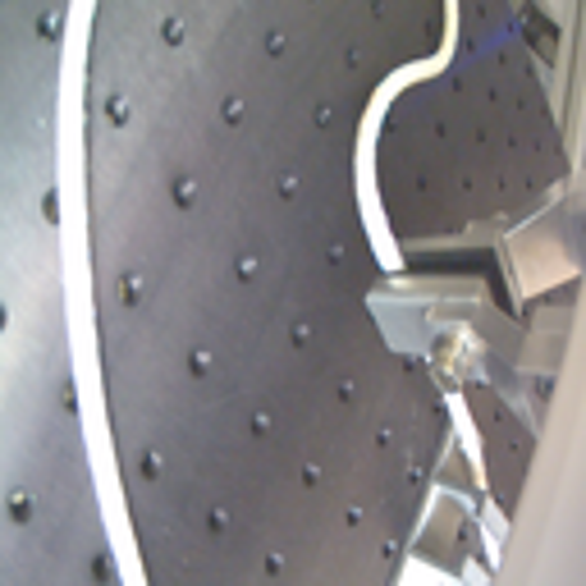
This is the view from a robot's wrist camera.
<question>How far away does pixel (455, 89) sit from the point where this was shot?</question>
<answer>It's about 0.204 metres away.</answer>
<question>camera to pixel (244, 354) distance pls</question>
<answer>Roughly 0.135 metres.</answer>
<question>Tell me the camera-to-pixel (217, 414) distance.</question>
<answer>It's 0.129 metres away.</answer>
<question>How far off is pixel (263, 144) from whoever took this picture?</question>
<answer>Around 0.139 metres.</answer>
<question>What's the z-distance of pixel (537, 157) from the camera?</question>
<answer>About 0.251 metres from the camera.</answer>
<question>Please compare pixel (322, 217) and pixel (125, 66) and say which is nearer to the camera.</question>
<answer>Pixel (125, 66) is closer.</answer>
